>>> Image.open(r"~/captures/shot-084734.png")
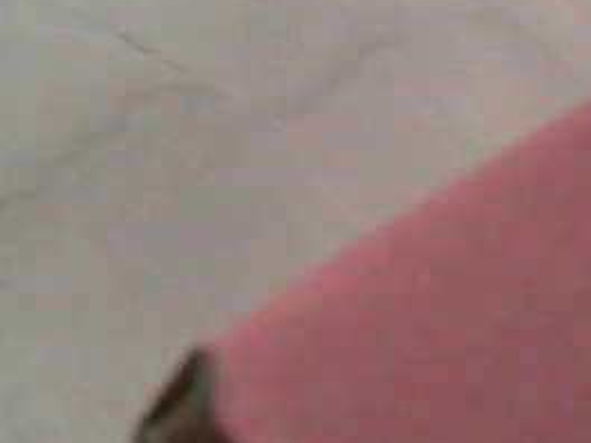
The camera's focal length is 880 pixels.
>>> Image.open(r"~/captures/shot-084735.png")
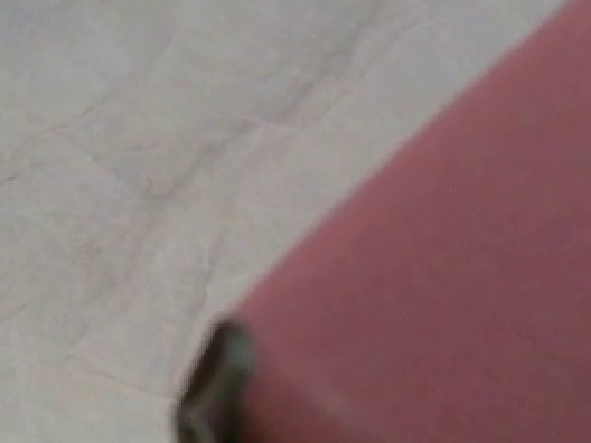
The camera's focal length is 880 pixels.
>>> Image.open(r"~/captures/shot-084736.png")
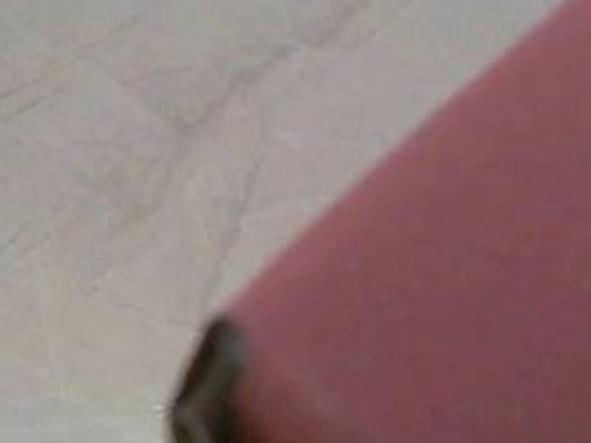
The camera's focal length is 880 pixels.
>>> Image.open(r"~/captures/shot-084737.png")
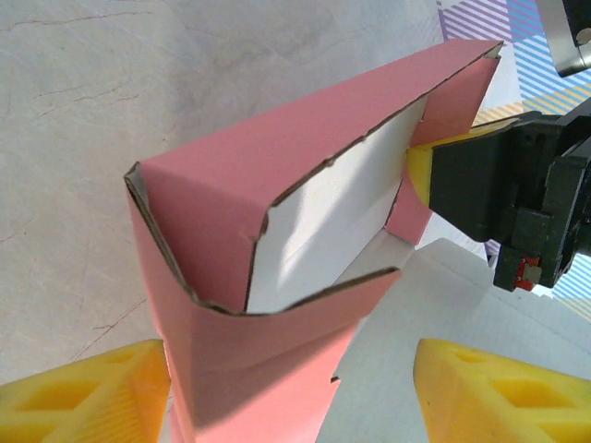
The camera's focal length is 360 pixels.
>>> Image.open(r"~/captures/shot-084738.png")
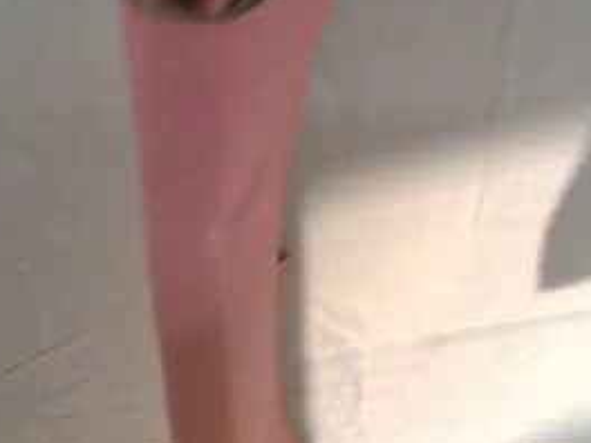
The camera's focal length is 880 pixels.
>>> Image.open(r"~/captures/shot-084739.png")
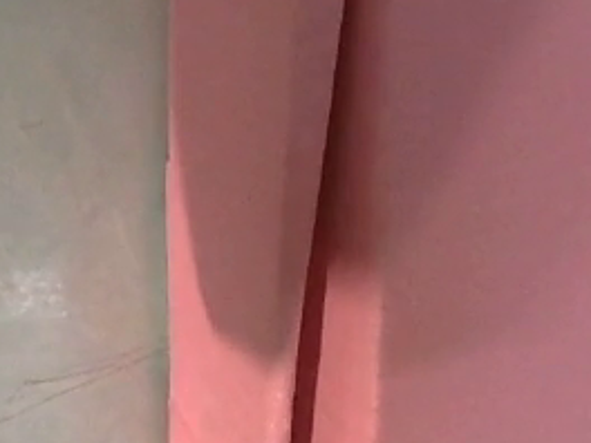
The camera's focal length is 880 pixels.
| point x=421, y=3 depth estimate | 0.079 m |
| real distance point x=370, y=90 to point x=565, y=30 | 0.027 m |
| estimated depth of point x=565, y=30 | 0.093 m |
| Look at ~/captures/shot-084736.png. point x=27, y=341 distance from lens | 0.281 m |
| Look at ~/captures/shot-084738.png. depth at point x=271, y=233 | 0.144 m |
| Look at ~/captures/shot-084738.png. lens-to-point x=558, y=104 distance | 0.160 m |
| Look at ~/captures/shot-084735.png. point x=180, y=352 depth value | 0.327 m |
